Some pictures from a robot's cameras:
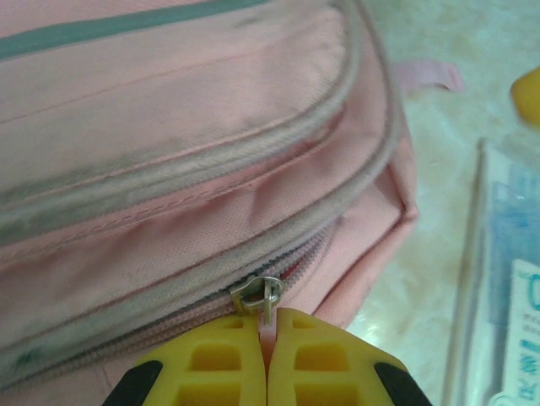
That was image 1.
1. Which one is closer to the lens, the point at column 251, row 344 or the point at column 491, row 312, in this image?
The point at column 251, row 344.
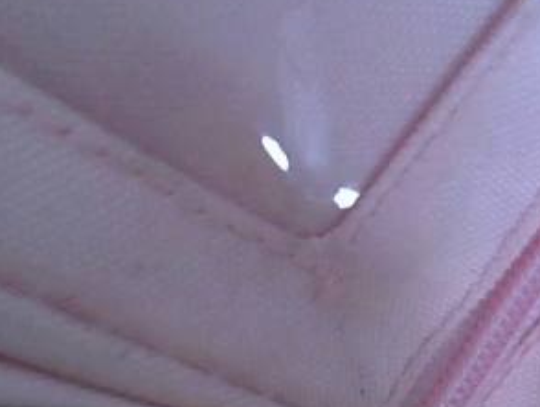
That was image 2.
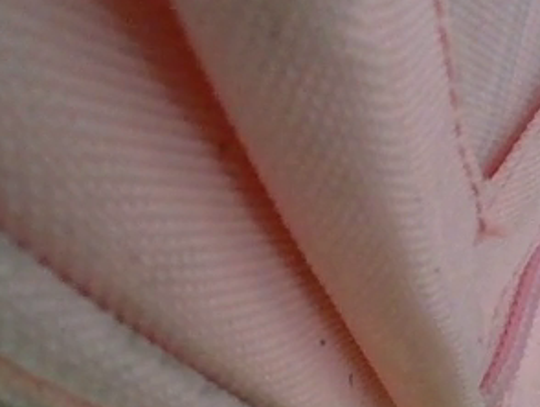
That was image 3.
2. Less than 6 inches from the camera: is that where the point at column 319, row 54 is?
Yes.
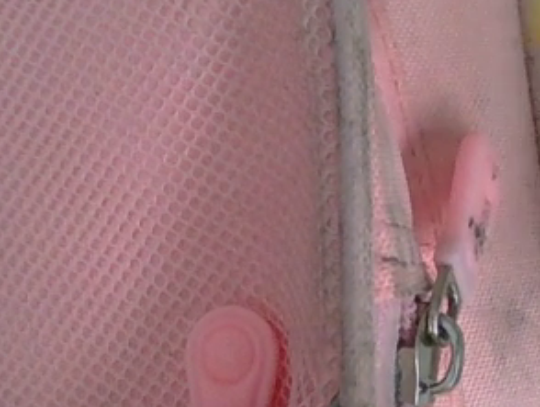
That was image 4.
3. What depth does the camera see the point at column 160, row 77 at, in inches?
4.4 inches.
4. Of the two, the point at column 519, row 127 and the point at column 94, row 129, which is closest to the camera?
The point at column 94, row 129.
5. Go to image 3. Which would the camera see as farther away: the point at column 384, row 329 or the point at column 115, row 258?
The point at column 384, row 329.
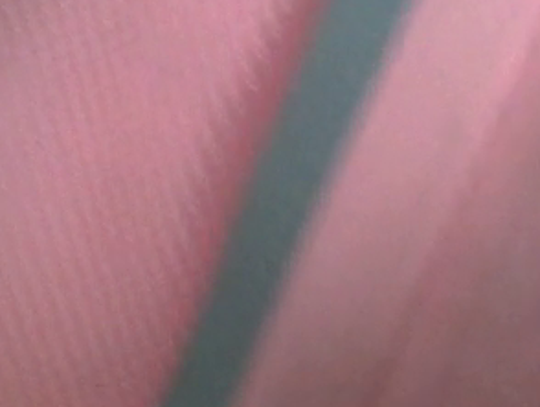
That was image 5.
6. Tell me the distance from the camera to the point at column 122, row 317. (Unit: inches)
3.7 inches.
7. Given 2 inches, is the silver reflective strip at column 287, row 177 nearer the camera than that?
No.
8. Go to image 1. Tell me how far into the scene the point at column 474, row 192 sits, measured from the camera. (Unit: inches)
9.7 inches.
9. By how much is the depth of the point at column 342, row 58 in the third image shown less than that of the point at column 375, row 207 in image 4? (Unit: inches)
1.1 inches.
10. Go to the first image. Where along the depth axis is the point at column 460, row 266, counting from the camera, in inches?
8.9 inches.
